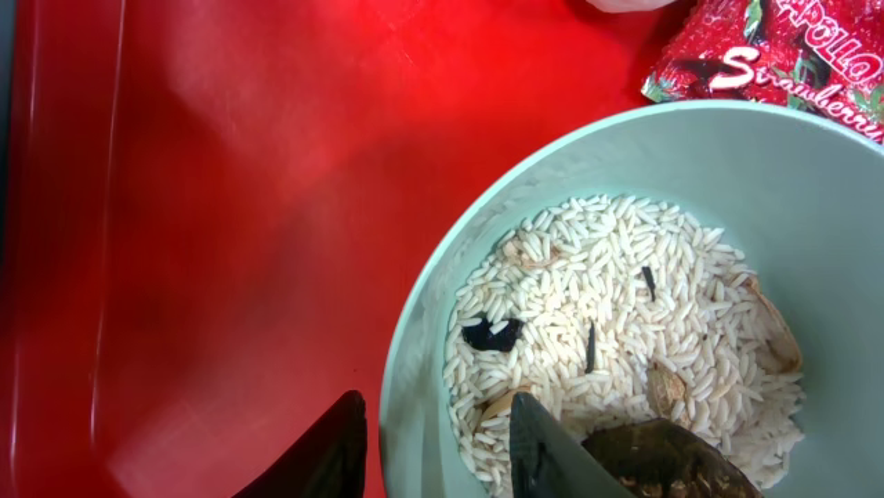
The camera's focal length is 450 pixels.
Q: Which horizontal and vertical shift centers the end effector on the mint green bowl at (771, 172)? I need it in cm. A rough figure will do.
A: Right by 7 cm / up by 5 cm.
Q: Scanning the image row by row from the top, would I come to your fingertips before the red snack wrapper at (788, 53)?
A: No.
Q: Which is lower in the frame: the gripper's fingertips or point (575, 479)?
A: Point (575, 479).
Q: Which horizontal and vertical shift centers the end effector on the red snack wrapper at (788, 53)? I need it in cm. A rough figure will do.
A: Right by 9 cm / up by 7 cm.
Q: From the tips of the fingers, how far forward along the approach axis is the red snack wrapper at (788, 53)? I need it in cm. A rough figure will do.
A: 5 cm.
